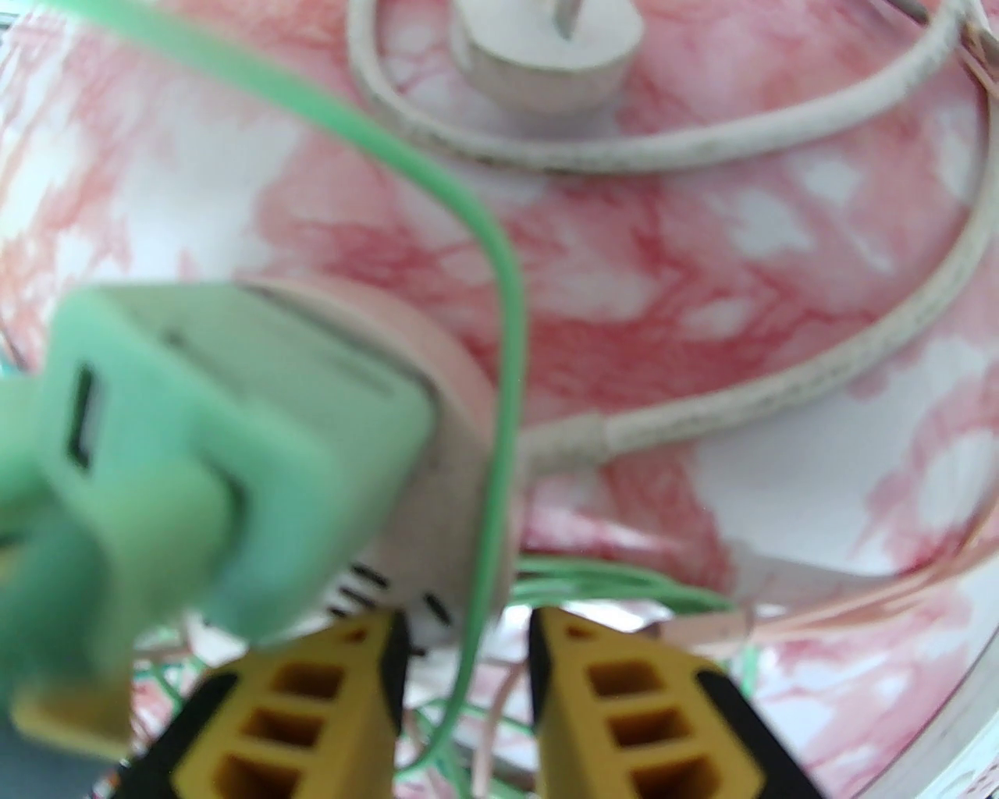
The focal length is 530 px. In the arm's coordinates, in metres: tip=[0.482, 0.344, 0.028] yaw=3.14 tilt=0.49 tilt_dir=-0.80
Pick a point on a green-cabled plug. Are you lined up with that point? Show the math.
Green-cabled plug: at (206, 448)
Where the gripper would land: (479, 638)
Gap right in the image ≈ -0.006 m
Gap up in the image ≈ 0.050 m
Image right, in the arm's axes = (cos(yaw), sin(yaw)) = (cos(3.14), sin(3.14)) = (-1.000, 0.002)
Image up, in the arm's axes = (-sin(yaw), cos(yaw)) = (-0.002, -1.000)
Move = gap right × image right + gap up × image up = -0.006 × (-1.000, 0.002) + 0.050 × (-0.002, -1.000) = (0.006, -0.050) m
Target = tip + move = (0.482, 0.344) + (0.006, -0.050) = (0.488, 0.294) m
Length of the move = √(0.006² + (-0.050)²) = 0.050 m
Lined up (within 0.02 m)? 0.050 ≥ 0.02, so no
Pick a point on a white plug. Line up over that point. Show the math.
White plug: at (539, 56)
Where the gripper would land: (479, 638)
Gap right in the image ≈ 0.011 m
Gap up in the image ≈ 0.103 m
Image right, in the arm's axes = (cos(yaw), sin(yaw)) = (cos(3.14), sin(3.14)) = (-1.000, 0.002)
Image up, in the arm's axes = (-sin(yaw), cos(yaw)) = (-0.002, -1.000)
Move = gap right × image right + gap up × image up = 0.011 × (-1.000, 0.002) + 0.103 × (-0.002, -1.000) = (-0.011, -0.103) m
Target = tip + move = (0.482, 0.344) + (-0.011, -0.103) = (0.471, 0.241) m
Length of the move = √((-0.011)² + (-0.103)²) = 0.104 m
Lined up already (within 0.02 m)? 0.104 ≥ 0.02, so no
